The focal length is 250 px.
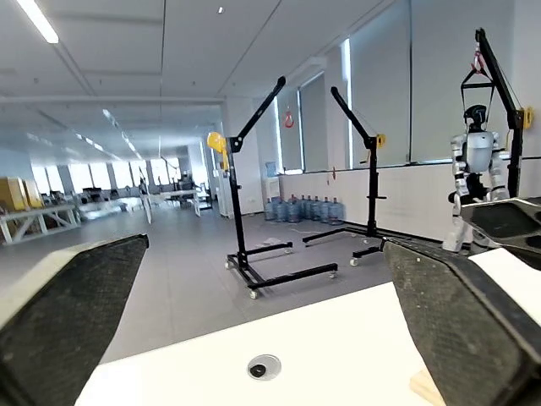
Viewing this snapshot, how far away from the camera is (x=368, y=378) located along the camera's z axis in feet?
1.18

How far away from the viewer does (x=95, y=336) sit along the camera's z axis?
0.07m

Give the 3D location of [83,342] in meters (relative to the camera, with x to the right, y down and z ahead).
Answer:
(-0.047, 0.031, 0.064)

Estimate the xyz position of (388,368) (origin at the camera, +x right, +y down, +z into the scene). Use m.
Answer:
(0.169, 0.213, 0.371)

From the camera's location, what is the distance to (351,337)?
435 mm

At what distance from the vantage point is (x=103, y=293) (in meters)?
0.07

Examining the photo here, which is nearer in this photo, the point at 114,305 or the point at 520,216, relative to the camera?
the point at 114,305

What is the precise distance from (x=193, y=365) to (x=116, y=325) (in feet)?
1.28

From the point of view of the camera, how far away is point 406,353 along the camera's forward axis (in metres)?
0.39

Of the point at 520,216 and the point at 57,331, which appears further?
the point at 520,216

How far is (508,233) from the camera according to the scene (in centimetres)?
15.8

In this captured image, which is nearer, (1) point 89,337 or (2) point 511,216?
(1) point 89,337

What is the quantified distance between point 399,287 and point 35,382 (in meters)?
0.10

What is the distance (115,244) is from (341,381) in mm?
382

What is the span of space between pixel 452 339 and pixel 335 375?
1.203ft

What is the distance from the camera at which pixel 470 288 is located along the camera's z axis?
0.184ft

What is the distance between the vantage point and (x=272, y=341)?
0.44 metres

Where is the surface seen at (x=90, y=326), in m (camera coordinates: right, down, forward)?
(-0.047, 0.028, 0.067)

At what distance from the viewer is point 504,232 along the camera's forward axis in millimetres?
160

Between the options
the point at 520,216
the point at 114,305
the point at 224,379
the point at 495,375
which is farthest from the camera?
the point at 224,379

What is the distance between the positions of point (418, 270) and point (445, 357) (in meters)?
0.02

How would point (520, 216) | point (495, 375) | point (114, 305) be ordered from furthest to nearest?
point (520, 216)
point (114, 305)
point (495, 375)

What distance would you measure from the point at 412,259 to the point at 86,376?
0.09 metres
